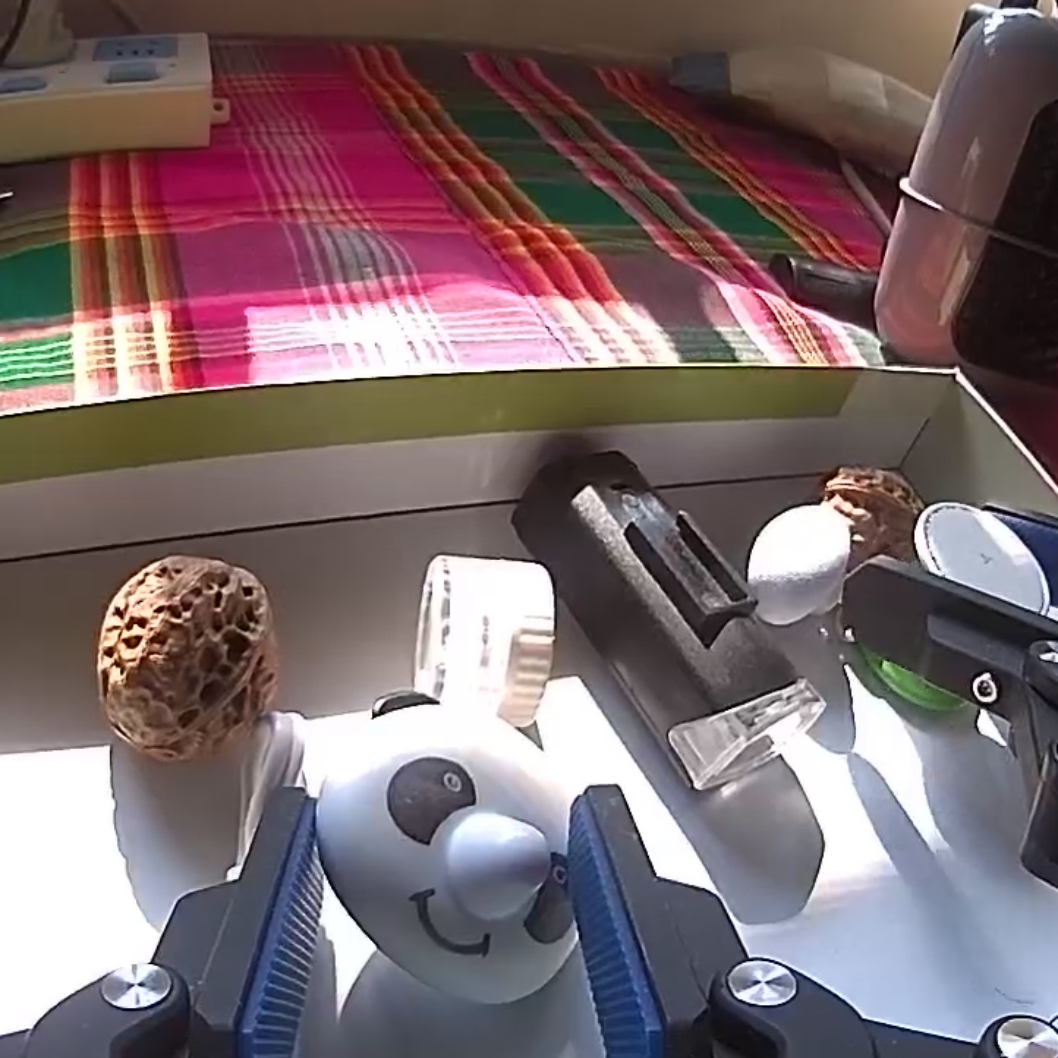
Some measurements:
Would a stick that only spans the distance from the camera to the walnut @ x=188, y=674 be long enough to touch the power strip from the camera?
No.
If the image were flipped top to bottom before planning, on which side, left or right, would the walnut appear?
Left.
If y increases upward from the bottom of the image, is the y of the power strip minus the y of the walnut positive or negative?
Positive.
